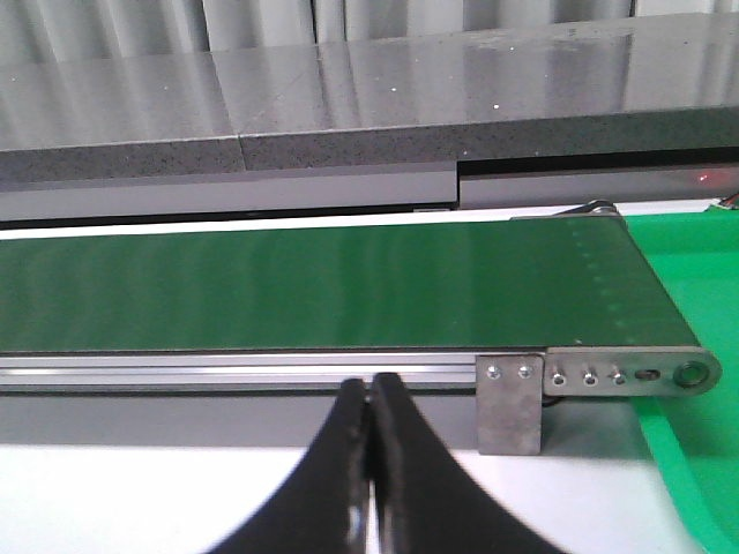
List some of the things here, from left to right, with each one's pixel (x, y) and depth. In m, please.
1. green conveyor belt: [573, 279], 0.333 m
2. bright green plastic tray: [694, 442], 0.300 m

